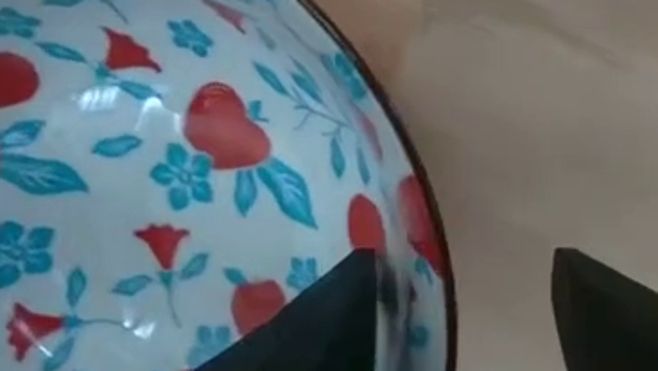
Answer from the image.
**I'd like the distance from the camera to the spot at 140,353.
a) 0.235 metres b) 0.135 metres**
b

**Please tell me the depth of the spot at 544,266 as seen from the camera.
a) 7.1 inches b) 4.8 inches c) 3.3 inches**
b

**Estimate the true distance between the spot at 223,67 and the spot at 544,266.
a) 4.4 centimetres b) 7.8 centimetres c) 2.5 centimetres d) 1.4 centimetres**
b

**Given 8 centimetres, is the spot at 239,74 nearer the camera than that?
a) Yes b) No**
b

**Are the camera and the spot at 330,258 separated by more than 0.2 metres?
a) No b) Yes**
a

